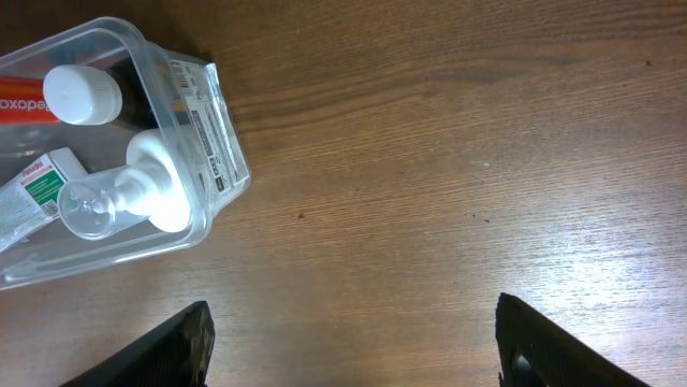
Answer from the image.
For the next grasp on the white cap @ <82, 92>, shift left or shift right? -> left
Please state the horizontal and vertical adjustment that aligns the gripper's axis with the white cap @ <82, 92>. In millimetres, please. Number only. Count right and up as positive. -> [-133, 44]
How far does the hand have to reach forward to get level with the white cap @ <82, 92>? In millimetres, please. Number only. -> 109
